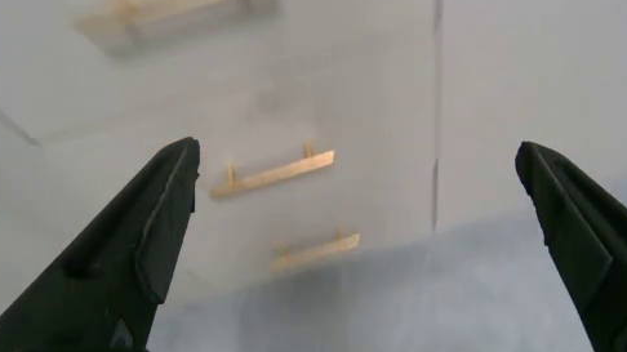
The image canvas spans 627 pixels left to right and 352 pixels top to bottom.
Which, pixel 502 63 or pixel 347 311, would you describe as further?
pixel 347 311

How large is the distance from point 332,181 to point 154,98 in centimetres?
24.7

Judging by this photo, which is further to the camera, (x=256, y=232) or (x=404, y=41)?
(x=256, y=232)

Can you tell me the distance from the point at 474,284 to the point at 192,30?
2.289 ft

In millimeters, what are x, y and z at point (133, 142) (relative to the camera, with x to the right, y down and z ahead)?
(-180, -34, 426)

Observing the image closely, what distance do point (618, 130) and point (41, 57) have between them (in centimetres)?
75.9

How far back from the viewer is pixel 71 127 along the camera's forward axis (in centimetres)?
39.4

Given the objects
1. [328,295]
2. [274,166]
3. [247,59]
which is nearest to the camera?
[247,59]

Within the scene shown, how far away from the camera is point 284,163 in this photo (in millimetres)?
502

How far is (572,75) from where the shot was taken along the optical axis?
0.504m

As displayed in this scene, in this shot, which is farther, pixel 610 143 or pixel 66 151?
pixel 610 143

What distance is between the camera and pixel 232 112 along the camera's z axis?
426 mm

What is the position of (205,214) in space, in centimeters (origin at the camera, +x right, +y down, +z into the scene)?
(-13.8, 4.9, 54.6)

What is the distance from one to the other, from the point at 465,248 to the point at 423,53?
0.527 meters

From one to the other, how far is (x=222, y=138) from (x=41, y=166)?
0.178 meters

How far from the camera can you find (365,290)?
0.847m

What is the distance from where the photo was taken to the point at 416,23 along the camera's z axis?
1.289 feet

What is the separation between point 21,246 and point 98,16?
1.139 feet

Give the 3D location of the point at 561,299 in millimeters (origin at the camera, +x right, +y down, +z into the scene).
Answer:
(453, 226, 750)

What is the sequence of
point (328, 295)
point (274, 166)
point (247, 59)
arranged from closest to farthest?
point (247, 59)
point (274, 166)
point (328, 295)

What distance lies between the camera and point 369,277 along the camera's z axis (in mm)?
843

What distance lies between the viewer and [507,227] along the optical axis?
0.835m

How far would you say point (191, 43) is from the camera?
35.9 cm
